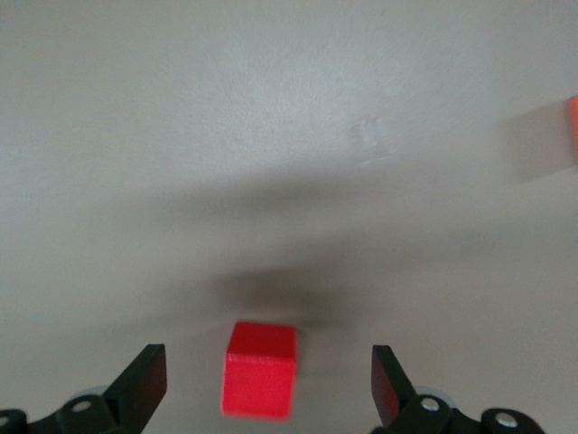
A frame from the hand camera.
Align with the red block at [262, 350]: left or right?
Left, that's it.
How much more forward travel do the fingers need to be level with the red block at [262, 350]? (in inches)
3.4 in ahead.
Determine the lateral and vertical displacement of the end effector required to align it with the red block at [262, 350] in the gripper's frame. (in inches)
It's 0.4 in left and 1.6 in down.
